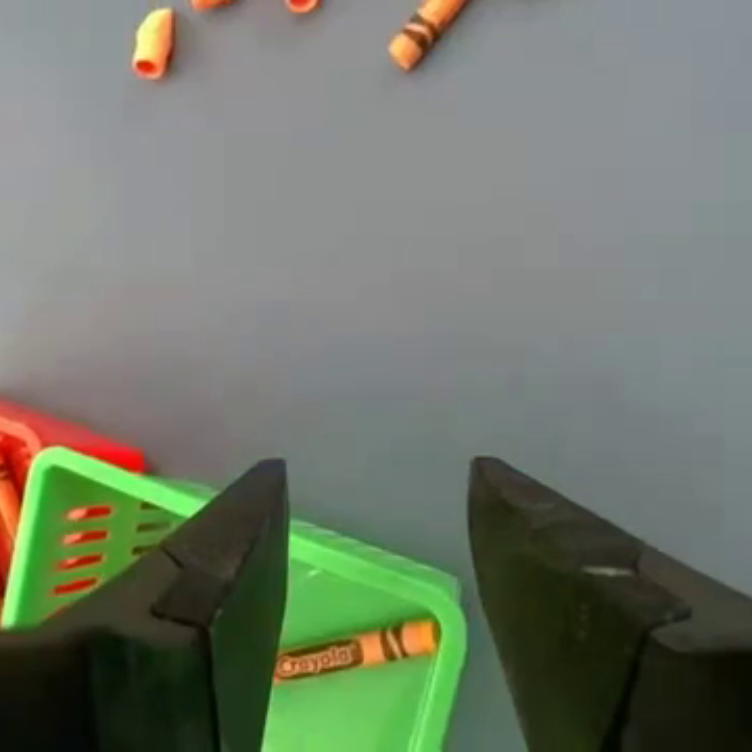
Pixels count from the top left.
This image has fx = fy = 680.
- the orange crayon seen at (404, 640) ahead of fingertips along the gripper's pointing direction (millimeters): 51
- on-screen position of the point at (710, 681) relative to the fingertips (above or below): below
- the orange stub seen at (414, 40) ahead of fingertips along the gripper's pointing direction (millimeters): 107
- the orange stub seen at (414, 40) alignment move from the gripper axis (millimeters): right 15 and up 76
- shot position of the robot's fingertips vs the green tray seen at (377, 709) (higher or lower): higher
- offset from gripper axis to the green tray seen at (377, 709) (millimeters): right 5 and down 98
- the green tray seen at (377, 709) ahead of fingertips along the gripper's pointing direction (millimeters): 48
